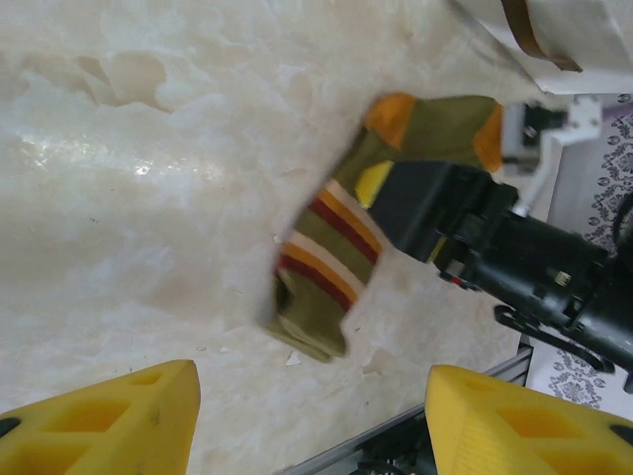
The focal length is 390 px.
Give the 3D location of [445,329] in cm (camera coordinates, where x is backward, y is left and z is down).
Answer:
(-44.3, -15.5, 10.1)

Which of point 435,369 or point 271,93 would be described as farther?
point 271,93

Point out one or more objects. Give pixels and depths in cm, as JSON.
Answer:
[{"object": "striped cuff", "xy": [321, 259], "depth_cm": 27.9}]

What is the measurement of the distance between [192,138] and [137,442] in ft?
0.589

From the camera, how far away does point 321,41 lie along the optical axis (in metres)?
0.256

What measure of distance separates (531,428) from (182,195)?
0.637 ft

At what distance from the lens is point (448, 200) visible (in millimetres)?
225

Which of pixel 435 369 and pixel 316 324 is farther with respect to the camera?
pixel 316 324

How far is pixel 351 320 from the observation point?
1.093ft

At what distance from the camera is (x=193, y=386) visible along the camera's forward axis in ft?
0.300

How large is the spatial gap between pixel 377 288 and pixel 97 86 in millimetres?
257

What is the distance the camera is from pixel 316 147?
0.271 meters

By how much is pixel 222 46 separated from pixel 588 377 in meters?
0.681

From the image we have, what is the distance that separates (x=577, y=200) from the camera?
1.957 ft

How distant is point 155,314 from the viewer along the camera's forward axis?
0.222m

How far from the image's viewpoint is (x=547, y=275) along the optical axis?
212mm

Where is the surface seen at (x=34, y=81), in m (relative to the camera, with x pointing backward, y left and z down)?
(-0.166, 0.119, -0.069)

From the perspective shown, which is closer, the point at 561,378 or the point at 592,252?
the point at 592,252
